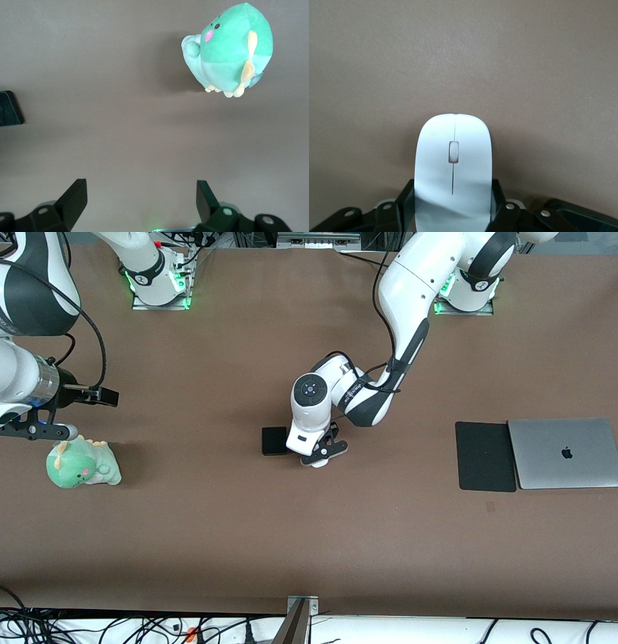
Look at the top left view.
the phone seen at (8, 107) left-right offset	left 0.33 meters
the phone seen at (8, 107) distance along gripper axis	0.28 meters
